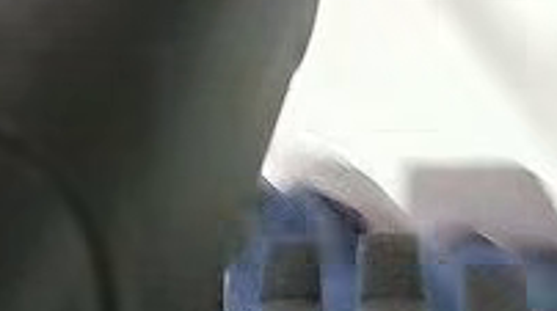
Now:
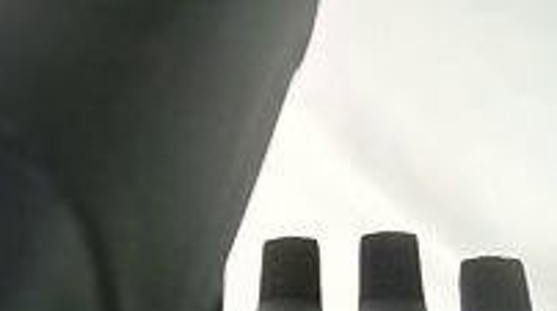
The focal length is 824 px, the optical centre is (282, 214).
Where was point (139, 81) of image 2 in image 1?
on the gripper
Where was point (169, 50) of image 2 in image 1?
on the gripper
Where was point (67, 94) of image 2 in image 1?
on the gripper
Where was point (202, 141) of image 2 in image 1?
on the gripper
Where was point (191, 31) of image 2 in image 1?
on the gripper
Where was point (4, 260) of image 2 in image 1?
on the gripper
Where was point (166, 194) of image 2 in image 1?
on the gripper
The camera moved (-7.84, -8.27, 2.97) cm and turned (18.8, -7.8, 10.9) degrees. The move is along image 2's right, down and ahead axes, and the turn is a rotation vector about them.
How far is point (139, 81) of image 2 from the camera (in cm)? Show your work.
In image 1: it moves with the camera, so can't triangulate
Depth ≈ 5.9 cm
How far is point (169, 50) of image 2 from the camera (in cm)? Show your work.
In image 1: it moves with the camera, so can't triangulate
Depth ≈ 6.2 cm
